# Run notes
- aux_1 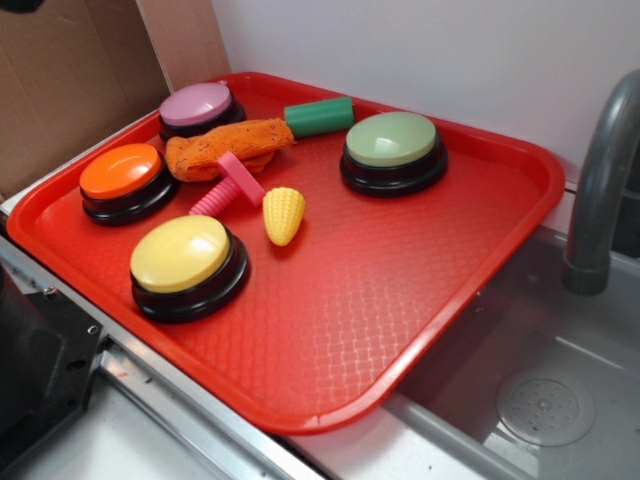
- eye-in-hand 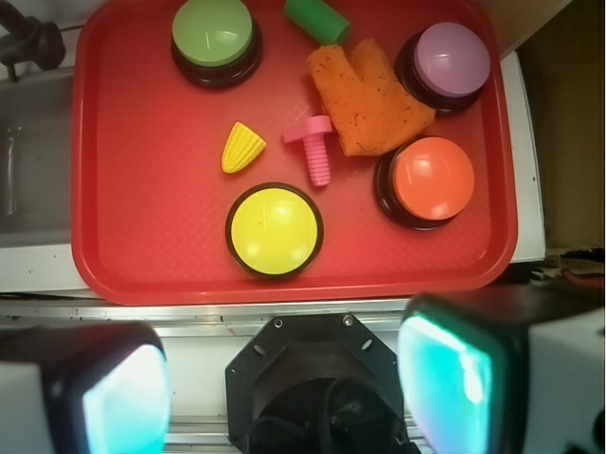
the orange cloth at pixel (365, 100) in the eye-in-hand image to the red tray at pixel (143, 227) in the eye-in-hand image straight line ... 24.9 cm
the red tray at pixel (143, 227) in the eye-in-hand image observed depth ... 31.7 cm
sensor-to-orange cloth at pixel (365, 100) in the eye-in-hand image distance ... 27.9 cm
